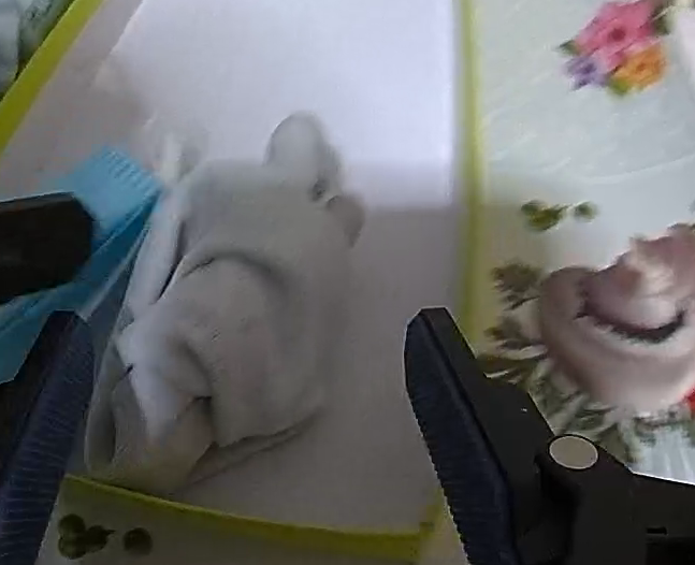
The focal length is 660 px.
The distance from the camera to the spot at column 283, row 148 is 6.6 inches.
The scene depth at the spot at column 31, row 393 is 3.5 inches.
The spot at column 80, row 360 lies at roughly 4.3 inches from the camera.
